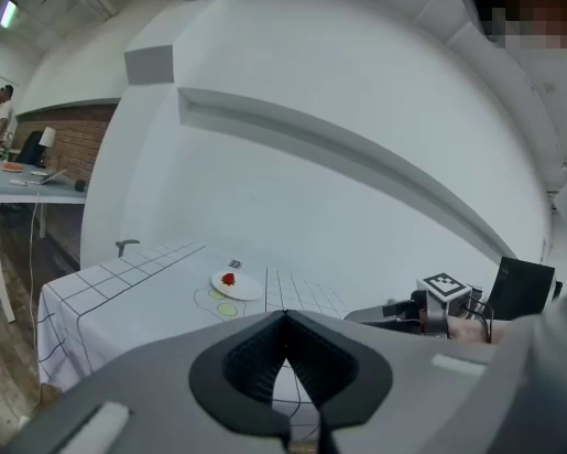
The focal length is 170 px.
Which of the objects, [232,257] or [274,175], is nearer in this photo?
[232,257]

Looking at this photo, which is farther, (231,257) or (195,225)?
(195,225)

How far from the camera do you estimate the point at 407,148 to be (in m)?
0.630

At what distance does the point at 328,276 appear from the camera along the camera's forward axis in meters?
0.822

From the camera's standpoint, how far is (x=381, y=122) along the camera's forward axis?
2.037 ft

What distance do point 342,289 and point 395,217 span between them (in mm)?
492

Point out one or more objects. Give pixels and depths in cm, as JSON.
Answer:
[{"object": "plate", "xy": [237, 282], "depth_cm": 44.8}]

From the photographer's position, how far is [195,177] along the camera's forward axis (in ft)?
2.524

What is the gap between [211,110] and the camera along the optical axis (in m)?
0.741

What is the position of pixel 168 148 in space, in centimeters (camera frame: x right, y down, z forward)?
(-59.2, -41.0, 72.7)

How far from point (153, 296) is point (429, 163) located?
113.9 centimetres

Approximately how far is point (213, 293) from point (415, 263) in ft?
3.547

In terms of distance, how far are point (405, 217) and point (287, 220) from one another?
668 millimetres

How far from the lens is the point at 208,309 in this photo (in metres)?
0.289

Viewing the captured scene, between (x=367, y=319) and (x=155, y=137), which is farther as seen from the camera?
(x=155, y=137)

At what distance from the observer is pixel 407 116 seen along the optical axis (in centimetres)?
61.8

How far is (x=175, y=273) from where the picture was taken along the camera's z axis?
1.215 ft

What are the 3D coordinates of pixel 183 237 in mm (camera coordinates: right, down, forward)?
(-518, 51, 789)
